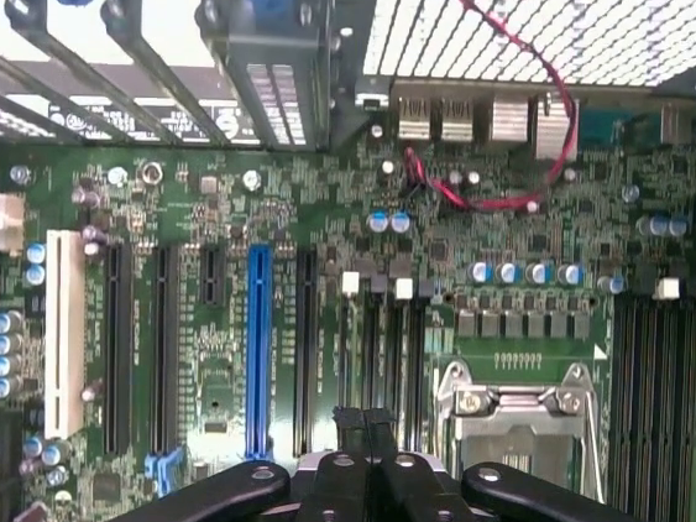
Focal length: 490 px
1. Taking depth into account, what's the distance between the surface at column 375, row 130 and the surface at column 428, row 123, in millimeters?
It's about 22mm.
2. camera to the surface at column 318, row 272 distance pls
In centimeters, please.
I'd say 21.5cm.
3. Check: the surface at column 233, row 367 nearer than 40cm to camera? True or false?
True.
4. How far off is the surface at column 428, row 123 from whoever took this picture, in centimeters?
Close to 20.2cm.
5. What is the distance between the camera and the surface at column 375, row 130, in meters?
Approximately 0.207m.
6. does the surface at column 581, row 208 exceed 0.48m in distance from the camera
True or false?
False.
